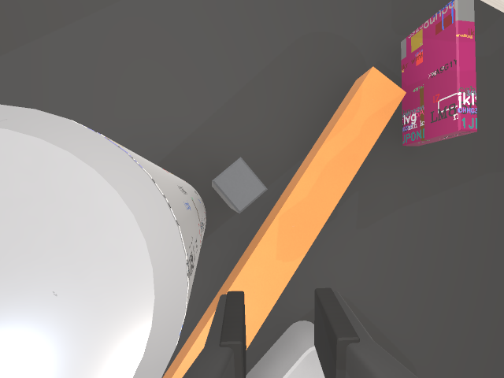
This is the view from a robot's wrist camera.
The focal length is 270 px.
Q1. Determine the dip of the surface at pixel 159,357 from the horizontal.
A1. 45 deg.

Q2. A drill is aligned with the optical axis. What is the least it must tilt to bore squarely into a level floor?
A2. 9 deg.

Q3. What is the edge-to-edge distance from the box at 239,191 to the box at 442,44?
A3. 11.4 cm.

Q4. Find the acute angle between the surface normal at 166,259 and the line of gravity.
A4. 45 deg.

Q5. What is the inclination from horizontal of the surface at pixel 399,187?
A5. 0 deg.

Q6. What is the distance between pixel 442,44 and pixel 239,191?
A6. 15.2 cm.

